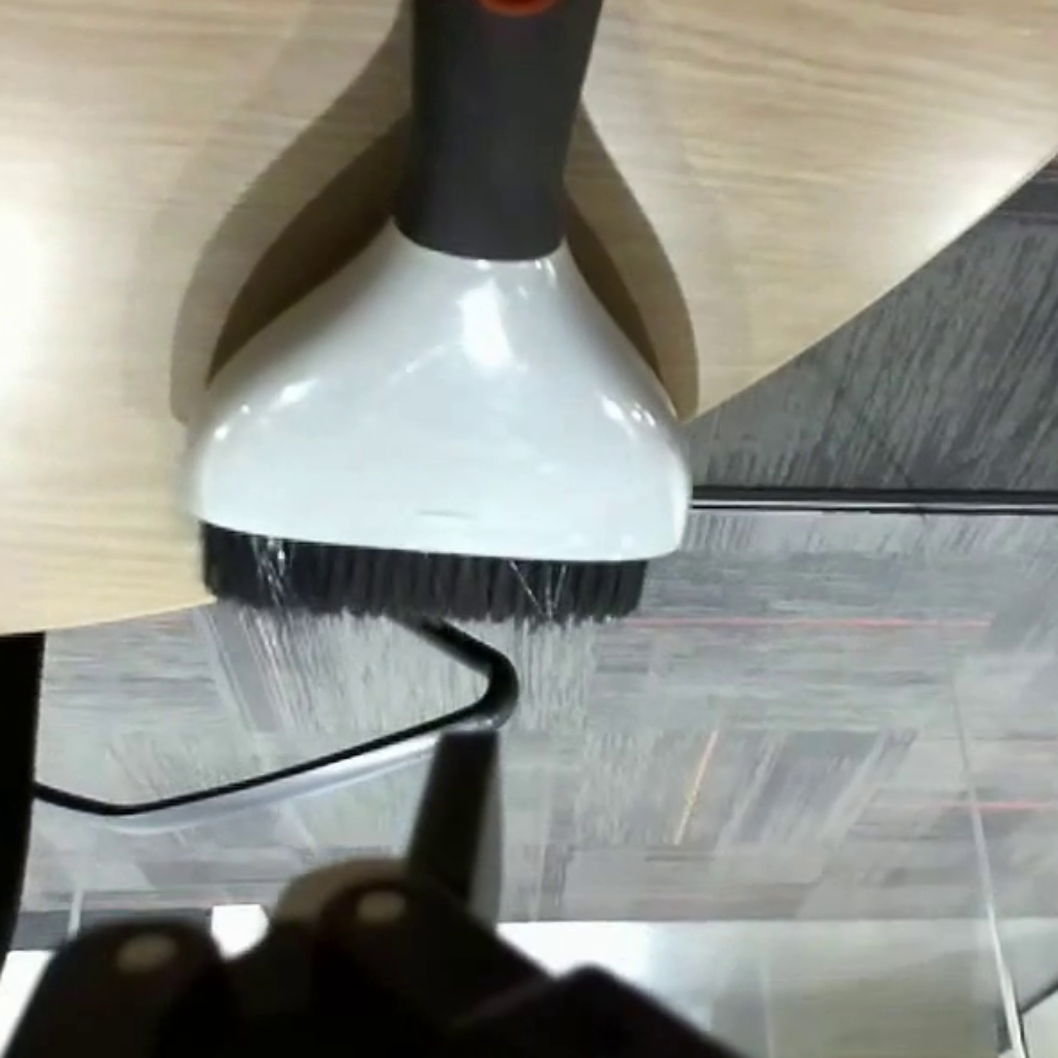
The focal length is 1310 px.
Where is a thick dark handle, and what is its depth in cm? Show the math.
Location: (500, 63)
Edges: (412, 113), (573, 124)
Span in pixels = sqrt((573 - 412)**2 + (124 - 113)**2) = 161 px
Physical span ~ 3.1 cm
Depth = focal length * physical span / span in pixels = 1310 * 3.1 / 161 = 25.2 cm
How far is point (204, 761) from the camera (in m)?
2.60
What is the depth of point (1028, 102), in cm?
28.9
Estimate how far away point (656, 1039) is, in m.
0.09
